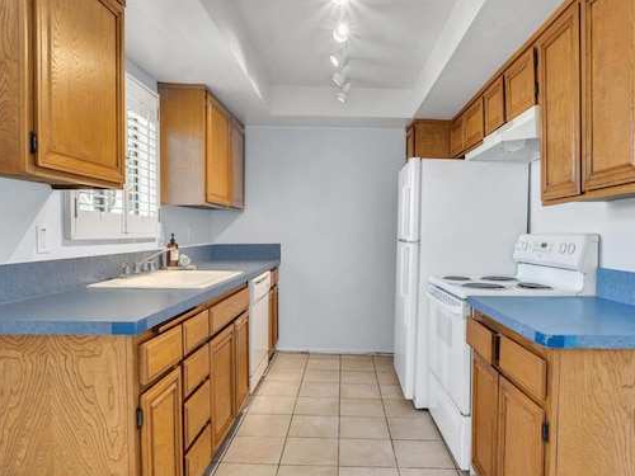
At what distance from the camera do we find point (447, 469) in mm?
2107

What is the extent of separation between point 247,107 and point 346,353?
8.03 ft

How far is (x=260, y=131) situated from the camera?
4188 mm

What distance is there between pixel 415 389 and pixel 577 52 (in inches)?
85.8

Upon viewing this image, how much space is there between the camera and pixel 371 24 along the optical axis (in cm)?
261

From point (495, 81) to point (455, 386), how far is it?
6.01ft

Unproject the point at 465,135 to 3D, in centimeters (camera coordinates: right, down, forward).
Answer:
(114, -79, 321)

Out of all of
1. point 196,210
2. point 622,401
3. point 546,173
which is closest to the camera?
point 622,401

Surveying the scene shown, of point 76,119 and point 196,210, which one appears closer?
point 76,119

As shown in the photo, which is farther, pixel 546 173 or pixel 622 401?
pixel 546 173

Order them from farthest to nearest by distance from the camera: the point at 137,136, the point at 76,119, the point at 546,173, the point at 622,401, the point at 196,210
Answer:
1. the point at 196,210
2. the point at 137,136
3. the point at 546,173
4. the point at 76,119
5. the point at 622,401

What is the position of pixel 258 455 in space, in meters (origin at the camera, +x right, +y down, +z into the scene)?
(-0.32, 1.18, 2.28)

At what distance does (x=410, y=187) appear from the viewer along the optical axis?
9.33ft

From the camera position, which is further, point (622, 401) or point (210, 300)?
point (210, 300)

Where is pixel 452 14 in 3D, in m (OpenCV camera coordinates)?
(0.76, -1.26, 2.37)

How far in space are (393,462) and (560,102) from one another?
1.94 m

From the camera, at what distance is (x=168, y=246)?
9.53 ft

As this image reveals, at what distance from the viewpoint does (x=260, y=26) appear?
2680mm

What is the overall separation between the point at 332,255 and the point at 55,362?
3004mm

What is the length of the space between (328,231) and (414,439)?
86.5 inches

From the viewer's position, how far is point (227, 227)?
4172 millimetres

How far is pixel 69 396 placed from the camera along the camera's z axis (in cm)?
133

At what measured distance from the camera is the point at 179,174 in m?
2.99
